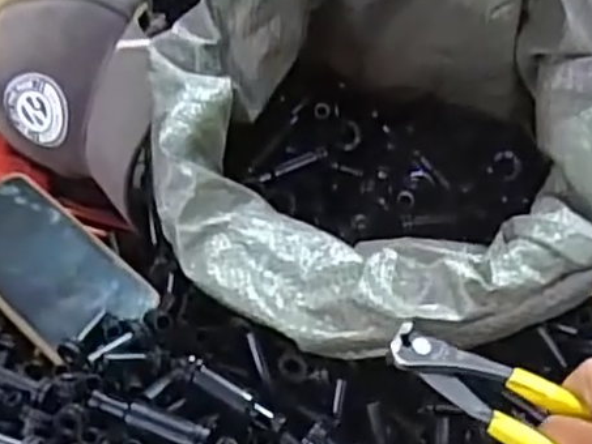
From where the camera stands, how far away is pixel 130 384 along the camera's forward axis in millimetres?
451

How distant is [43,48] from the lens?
0.591 meters

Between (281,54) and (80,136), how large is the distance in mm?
162

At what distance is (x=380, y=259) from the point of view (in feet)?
1.486

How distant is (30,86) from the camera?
59.7 centimetres

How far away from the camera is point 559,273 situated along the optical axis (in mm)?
437

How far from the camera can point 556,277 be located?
1.436ft

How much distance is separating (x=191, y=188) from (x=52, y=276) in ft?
0.411

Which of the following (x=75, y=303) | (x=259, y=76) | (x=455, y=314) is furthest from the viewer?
(x=259, y=76)

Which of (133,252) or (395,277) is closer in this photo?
(395,277)

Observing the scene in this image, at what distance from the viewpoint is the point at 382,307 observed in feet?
1.413

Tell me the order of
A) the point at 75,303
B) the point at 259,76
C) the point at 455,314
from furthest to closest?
the point at 259,76, the point at 75,303, the point at 455,314

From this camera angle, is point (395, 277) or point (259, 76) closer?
point (395, 277)

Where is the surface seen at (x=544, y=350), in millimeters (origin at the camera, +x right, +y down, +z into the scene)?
(151, 78, 479)

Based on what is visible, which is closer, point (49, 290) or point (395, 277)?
point (395, 277)

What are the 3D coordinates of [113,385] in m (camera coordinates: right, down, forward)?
(-0.102, 0.092, 0.454)

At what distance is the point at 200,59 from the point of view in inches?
20.75

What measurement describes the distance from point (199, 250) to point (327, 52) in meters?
0.322

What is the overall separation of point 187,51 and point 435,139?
1.046ft

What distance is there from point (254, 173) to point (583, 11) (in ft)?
0.864

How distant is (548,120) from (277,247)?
0.184 m

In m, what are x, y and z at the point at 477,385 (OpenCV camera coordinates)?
(0.093, 0.084, 0.404)

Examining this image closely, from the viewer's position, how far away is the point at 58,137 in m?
0.607
